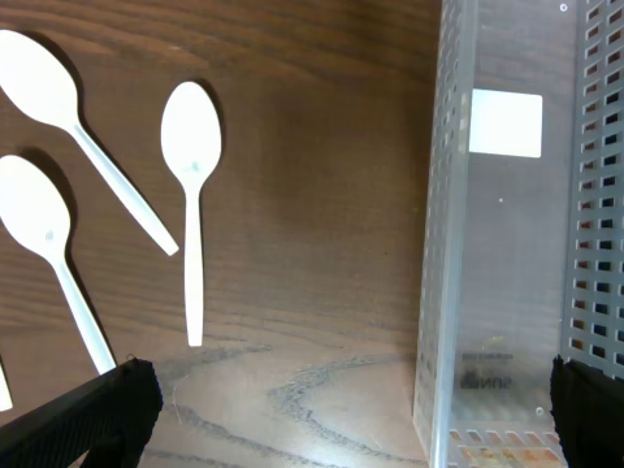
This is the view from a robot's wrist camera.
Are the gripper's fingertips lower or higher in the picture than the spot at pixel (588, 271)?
Lower.
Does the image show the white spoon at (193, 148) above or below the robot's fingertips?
Above.
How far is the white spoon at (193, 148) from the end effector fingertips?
8.9 inches.
